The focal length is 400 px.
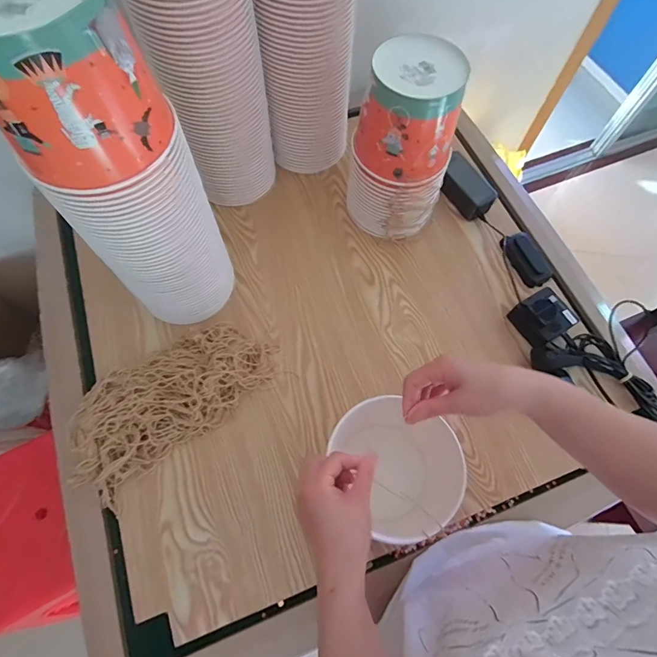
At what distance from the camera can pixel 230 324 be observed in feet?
2.192

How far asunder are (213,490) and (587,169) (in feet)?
7.215

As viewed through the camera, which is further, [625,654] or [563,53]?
[563,53]

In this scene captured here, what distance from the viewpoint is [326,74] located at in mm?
667

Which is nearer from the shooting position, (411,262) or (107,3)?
(107,3)

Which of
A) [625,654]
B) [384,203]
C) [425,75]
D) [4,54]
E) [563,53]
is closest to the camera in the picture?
[625,654]

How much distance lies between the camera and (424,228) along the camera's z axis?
29.67 inches

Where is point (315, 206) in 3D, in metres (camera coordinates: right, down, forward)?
(-0.025, -0.242, 0.786)

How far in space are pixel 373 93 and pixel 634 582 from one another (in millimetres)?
577

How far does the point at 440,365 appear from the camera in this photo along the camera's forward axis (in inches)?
15.23

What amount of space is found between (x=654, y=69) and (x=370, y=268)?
2012 millimetres

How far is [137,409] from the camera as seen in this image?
1.844ft

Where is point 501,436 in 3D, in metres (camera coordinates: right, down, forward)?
(0.263, 0.164, 0.607)

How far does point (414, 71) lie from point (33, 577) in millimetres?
1069

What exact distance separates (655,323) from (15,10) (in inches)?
53.95

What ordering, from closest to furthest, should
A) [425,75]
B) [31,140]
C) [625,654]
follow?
1. [625,654]
2. [31,140]
3. [425,75]

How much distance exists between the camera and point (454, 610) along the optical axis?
14.38 inches

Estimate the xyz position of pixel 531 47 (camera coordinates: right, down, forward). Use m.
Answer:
(0.651, -0.901, 1.277)

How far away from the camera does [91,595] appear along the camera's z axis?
1.744ft

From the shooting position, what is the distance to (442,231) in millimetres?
760

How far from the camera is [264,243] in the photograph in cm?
74.4

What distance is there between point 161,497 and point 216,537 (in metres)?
0.097
